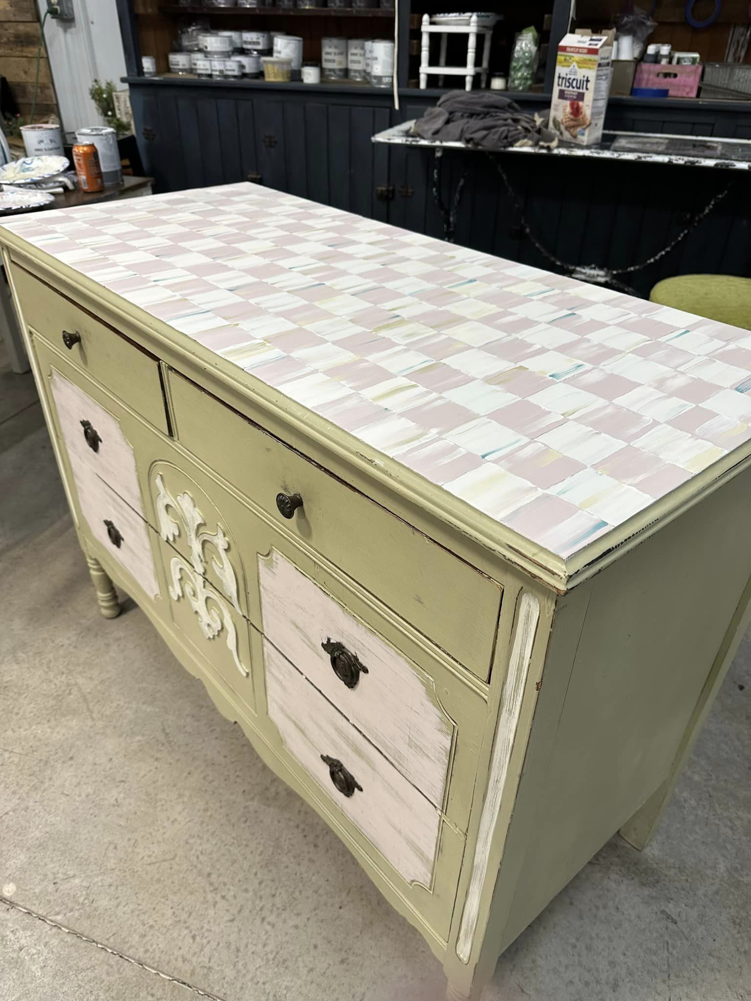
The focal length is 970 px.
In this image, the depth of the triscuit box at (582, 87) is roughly 242cm.
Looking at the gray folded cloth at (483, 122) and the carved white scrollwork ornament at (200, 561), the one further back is the gray folded cloth.
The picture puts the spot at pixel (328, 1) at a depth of 304cm.
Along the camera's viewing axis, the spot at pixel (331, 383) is 128cm out.
